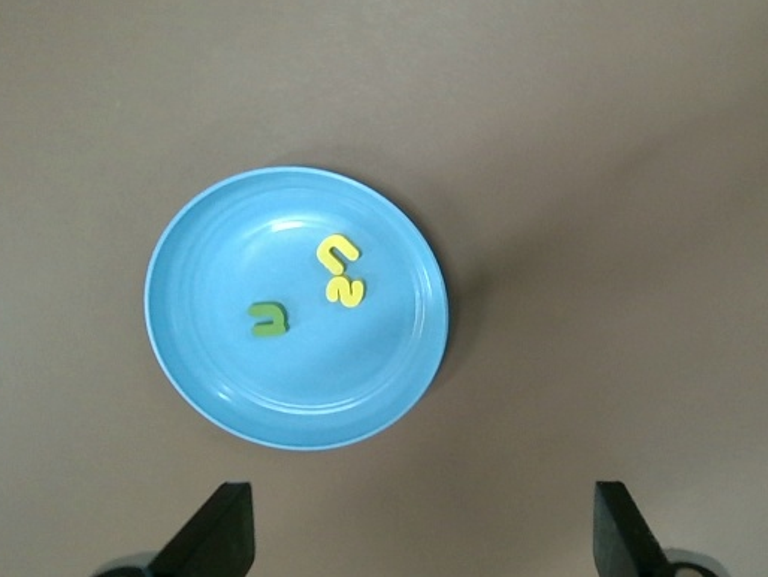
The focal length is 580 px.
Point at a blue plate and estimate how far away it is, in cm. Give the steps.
Location: (266, 335)
Edges: (145, 308), (447, 308)
Apparent span = 447 - 145 = 302 px
Physical span: about 19.7 cm
Distance from the camera = focal length * physical span / apparent span = 580 * 19.7 / 302 = 37.8 cm
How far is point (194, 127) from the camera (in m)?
0.369
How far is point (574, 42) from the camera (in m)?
0.371
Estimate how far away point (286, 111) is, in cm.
37.1
